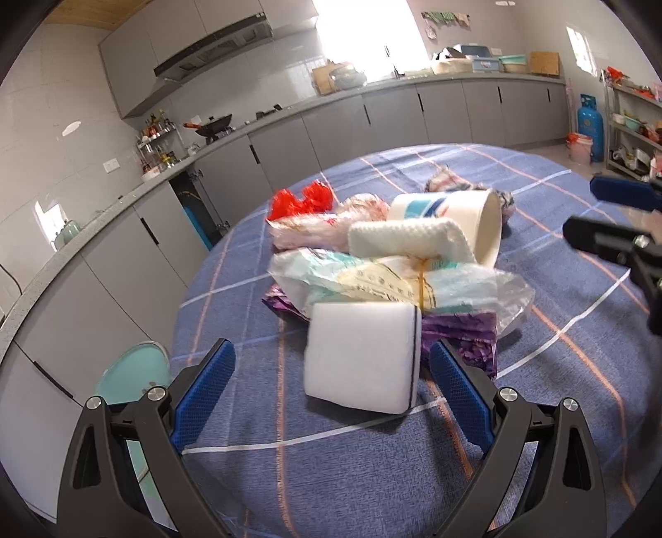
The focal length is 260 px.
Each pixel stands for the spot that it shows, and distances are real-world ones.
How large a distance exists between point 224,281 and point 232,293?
0.034 m

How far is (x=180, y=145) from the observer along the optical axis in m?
1.878

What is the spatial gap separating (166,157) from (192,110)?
48.5 centimetres

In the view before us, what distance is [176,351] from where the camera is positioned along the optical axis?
0.211 metres

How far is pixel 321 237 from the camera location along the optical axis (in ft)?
0.772

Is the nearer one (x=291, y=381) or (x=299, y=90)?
(x=291, y=381)

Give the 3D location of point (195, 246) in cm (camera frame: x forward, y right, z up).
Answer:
(133.5, -79.3, 14.8)

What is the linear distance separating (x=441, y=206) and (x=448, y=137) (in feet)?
6.650

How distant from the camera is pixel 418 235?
0.147 m

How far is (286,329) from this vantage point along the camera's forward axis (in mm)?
203

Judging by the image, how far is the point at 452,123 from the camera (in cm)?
161.7

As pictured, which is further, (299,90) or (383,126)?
(299,90)

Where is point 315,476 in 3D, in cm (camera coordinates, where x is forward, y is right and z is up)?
(10.0, -0.8, -10.5)

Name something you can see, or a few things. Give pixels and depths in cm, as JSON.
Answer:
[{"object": "white sponge block", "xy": [364, 356], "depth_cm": 11.8}, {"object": "teal bin", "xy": [133, 373], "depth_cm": 28.5}, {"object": "rolled white cloth", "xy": [410, 240], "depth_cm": 15.3}, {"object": "purple wrapper", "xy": [464, 331], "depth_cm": 11.6}, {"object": "red bag", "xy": [298, 205], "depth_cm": 29.8}, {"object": "blue checked cloth", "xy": [372, 476], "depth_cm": 9.3}]

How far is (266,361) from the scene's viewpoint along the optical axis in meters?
0.178

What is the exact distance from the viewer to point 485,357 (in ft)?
0.343

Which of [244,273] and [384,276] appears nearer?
[384,276]

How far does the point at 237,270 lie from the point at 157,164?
2.247 m
